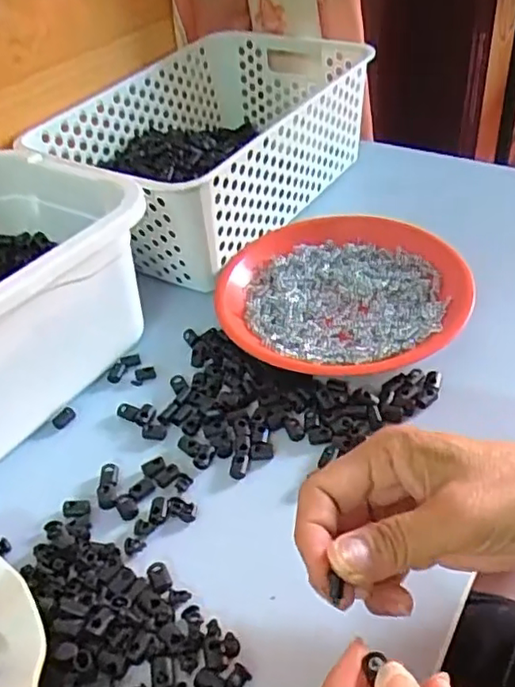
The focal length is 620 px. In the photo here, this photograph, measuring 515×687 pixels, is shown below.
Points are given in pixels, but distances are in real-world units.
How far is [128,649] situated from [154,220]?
0.306 m

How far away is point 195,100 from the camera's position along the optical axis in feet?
2.242

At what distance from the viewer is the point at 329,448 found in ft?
1.300

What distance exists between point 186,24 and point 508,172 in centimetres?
37.1

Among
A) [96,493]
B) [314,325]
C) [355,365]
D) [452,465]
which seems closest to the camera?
[452,465]

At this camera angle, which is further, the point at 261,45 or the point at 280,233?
the point at 261,45

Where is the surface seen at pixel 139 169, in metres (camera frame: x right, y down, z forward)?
(-0.105, -0.155, 0.557)

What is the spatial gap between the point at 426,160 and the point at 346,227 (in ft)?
0.558

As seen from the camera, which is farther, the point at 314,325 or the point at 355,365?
the point at 314,325

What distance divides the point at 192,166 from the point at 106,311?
6.76 inches

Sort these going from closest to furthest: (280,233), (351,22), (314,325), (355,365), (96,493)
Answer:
(96,493), (355,365), (314,325), (280,233), (351,22)

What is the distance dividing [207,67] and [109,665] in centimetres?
59.6

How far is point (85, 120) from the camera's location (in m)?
0.584

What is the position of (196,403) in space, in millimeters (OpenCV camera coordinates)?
(-43, 42, 434)

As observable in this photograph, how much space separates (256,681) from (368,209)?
0.512m

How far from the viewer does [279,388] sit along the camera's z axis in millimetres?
437

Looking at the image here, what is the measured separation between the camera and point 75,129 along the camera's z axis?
57.7 cm

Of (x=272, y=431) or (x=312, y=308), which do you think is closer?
(x=272, y=431)

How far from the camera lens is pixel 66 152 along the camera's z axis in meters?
0.575

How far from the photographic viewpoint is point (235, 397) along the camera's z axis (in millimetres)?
433

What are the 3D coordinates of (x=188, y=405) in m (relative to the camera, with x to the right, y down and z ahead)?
(-0.047, 0.043, 0.432)

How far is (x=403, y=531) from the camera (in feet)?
0.835

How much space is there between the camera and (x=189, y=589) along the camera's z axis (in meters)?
0.334
